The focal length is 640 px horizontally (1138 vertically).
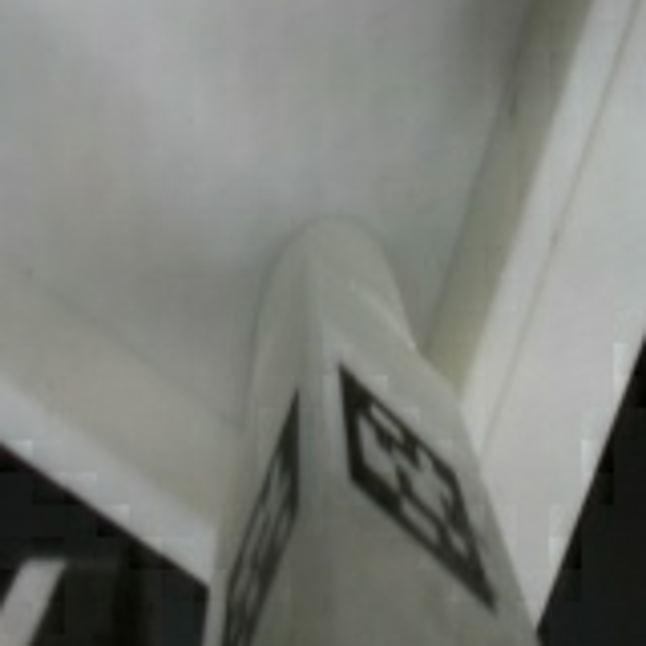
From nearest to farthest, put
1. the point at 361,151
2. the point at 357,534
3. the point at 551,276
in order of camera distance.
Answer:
1. the point at 357,534
2. the point at 551,276
3. the point at 361,151

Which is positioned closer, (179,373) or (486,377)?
(486,377)

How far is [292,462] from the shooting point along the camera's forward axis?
80 millimetres

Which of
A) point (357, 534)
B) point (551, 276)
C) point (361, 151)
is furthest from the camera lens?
point (361, 151)

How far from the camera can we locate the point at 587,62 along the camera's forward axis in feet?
0.346

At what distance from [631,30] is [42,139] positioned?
0.366 ft

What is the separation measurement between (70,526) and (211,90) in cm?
6.5

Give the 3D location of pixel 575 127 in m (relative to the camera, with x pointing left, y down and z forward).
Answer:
(-0.044, -0.019, 0.107)

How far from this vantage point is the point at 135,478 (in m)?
0.116

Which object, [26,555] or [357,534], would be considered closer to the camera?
[357,534]

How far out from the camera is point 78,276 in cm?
13.6

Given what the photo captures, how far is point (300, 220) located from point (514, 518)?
55mm

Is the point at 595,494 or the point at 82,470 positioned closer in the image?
the point at 82,470

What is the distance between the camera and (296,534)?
0.226 feet

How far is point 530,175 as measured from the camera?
0.111 m

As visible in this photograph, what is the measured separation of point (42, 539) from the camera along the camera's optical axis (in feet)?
0.487

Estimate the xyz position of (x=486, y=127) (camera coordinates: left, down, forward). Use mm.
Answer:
(-35, -23, 132)

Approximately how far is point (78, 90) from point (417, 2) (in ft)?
0.225

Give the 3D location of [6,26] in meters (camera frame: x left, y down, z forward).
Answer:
(0.061, -0.032, 0.127)

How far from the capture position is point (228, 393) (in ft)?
0.464

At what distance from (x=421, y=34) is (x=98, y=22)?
0.210 ft

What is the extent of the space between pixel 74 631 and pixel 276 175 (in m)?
0.072

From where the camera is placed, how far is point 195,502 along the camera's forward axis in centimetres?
12.0
